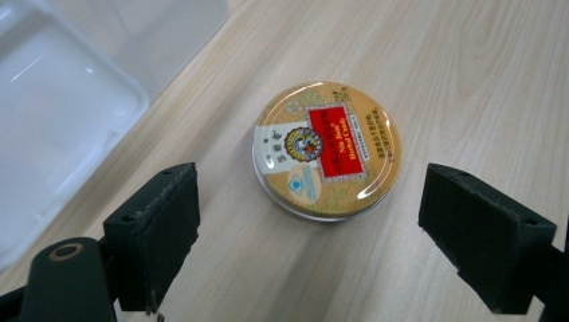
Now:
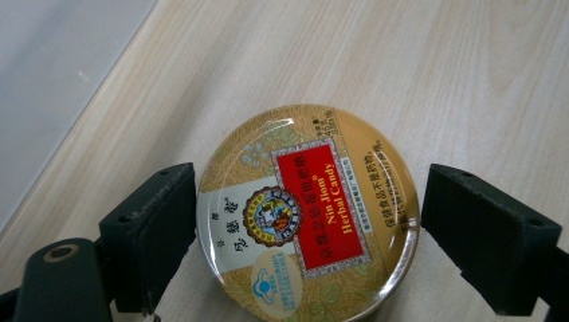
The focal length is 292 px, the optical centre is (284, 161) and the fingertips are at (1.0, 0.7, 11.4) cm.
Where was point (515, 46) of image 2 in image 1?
[476, 70]
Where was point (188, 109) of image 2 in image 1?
[243, 88]
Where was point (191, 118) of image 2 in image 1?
[245, 95]
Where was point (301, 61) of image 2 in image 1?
[324, 65]
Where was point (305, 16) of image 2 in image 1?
[328, 38]
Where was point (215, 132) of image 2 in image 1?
[262, 102]
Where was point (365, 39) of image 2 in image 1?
[370, 56]
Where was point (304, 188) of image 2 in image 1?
[325, 130]
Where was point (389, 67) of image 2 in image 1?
[387, 75]
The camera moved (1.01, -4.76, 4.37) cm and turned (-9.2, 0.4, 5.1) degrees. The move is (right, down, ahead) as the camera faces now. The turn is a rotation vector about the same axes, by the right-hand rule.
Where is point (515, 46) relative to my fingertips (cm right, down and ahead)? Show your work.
Match in image 1: (476, 70)
Lens distortion: small
With the camera's turn undone = (476, 70) rotated by (9.2, -0.4, -5.1) degrees = (475, -2)
Shift in y = -2 - 46 = -48 px
Pixels from centre = -2 - 161 = -163 px
Depth = (focal length * move down - pixels from centre * move ahead) / shift = (292 * (-4.76) - (-163) * 4.37) / (-48) = (-1389.92 - (-712.31)) / (-48) = -677.61 / (-48) = 14.1 cm
Right of the camera ~ 11.3 cm
Down from the camera ~ -5.6 cm
From the fingertips = (right, down, depth) - fingertips = (11.3, -5.6, 14.1) - (1.0, 0.7, 11.4) = (10.3, -6.3, 2.7) cm
Between the fingers? no
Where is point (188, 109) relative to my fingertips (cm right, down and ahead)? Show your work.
Match in image 1: (243, 88)
Lens distortion: small
With the camera's turn undone = (243, 88) rotated by (9.2, -0.4, -5.1) degrees = (230, 40)
Shift in y = 40 - 109 = -69 px
Pixels from centre = 40 - 161 = -121 px
Depth = (focal length * move down - pixels from centre * move ahead) / shift = (292 * (-4.76) - (-121) * 4.37) / (-69) = (-1389.92 - (-528.77)) / (-69) = -861.15 / (-69) = 12.5 cm
Right of the camera = (x - centre x) * depth / focal length = (188 - 284) * 12.5 / 292 = -4.1 cm
Down from the camera = (y - centre y) * depth / focal length = (109 - 161) * 12.5 / 292 = -2.2 cm
From the fingertips = (right, down, depth) - fingertips = (-4.1, -2.2, 12.5) - (1.0, 0.7, 11.4) = (-5.1, -2.9, 1.1) cm
Between the fingers? no
